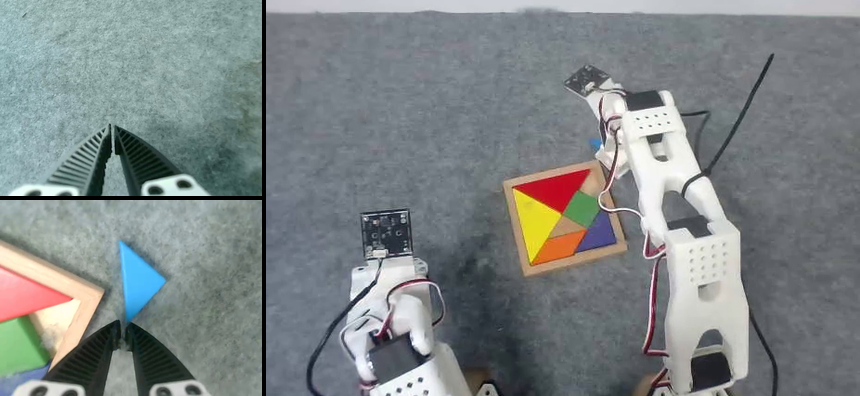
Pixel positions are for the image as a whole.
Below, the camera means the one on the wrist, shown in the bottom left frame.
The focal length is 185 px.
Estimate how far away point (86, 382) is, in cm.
7.8
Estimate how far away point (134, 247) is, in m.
0.107
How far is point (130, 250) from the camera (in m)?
0.101
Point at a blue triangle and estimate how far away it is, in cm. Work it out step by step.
Position in the image: (139, 279)
Opposite edges: (122, 281), (164, 278)
Size in the image = √((164 - 122)² + (281 - 278)²) = 42 px
Physical size ≈ 2.4 cm
Distance = focal length · physical size / size in the image = 185 · 2.4 / 42 = 10.6 cm
